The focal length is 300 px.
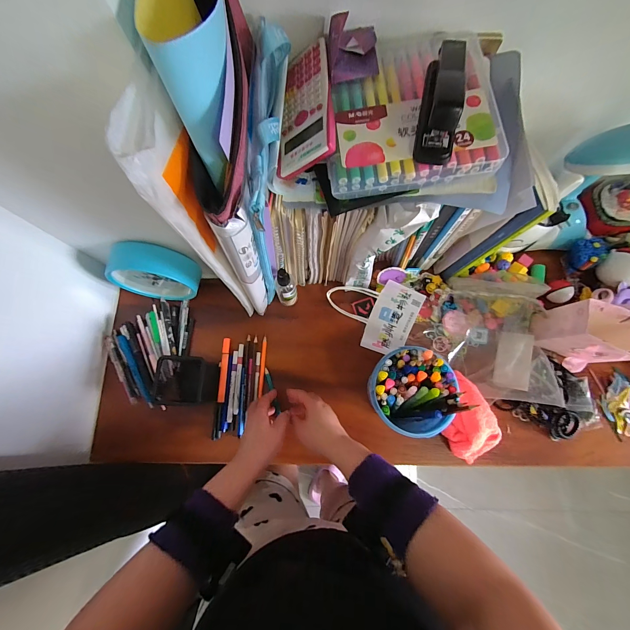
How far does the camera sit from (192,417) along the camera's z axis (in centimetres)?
58.9

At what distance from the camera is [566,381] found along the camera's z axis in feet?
1.792

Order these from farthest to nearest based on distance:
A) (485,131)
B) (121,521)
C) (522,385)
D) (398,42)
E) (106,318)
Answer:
1. (106,318)
2. (522,385)
3. (121,521)
4. (398,42)
5. (485,131)

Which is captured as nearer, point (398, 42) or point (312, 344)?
point (398, 42)

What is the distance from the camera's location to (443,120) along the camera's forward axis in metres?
0.281

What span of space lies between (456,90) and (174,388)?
0.621m

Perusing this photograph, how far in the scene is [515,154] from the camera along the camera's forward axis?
370mm

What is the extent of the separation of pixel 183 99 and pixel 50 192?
400 mm

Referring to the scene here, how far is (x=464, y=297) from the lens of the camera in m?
0.574

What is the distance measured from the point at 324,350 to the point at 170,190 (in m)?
0.401

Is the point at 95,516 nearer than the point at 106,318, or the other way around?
the point at 95,516

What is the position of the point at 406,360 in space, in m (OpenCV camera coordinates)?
(0.142, 0.071, 0.458)

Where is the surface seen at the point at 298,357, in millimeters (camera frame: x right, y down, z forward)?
(-32, 84, 589)

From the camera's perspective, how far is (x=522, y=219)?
406mm

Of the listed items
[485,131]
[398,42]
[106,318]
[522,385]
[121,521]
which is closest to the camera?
[485,131]

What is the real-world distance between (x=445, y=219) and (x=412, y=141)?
0.164 m

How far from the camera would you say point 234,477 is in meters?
0.391

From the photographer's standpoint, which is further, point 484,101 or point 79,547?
point 79,547

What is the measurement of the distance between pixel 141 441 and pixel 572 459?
31.32 inches

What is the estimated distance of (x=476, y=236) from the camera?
49.2 cm

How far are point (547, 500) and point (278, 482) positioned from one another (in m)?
1.902

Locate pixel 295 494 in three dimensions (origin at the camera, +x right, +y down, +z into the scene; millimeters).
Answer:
(-47, 422, 700)

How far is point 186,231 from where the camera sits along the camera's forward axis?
301 mm
